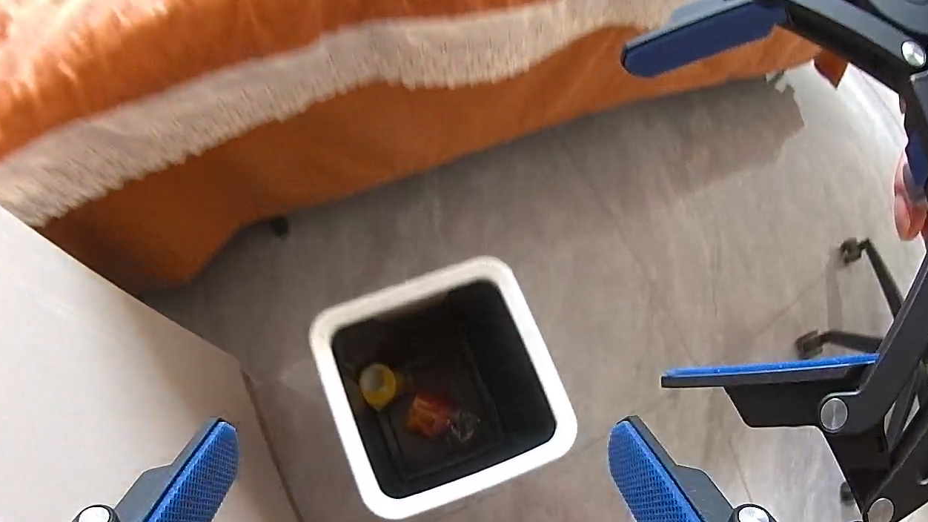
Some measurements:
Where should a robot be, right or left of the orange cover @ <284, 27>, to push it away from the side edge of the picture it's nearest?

left

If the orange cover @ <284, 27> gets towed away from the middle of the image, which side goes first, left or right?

left

